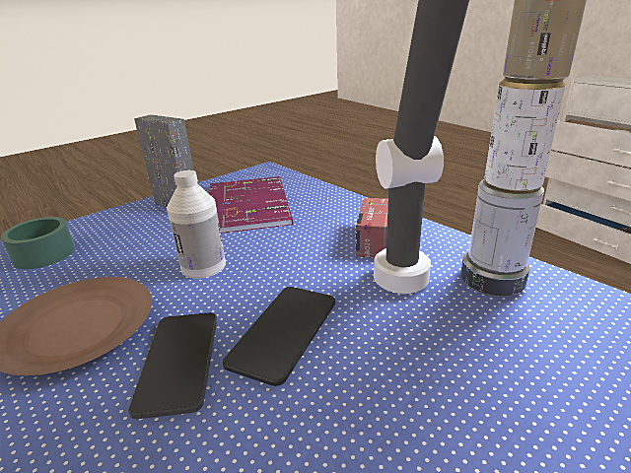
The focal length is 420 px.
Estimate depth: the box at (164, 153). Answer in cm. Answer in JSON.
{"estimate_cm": 79}
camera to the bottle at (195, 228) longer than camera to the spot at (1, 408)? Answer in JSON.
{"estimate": true}
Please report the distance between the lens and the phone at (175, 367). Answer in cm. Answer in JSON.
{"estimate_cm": 46}
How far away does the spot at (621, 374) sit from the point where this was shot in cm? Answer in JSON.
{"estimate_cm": 43}
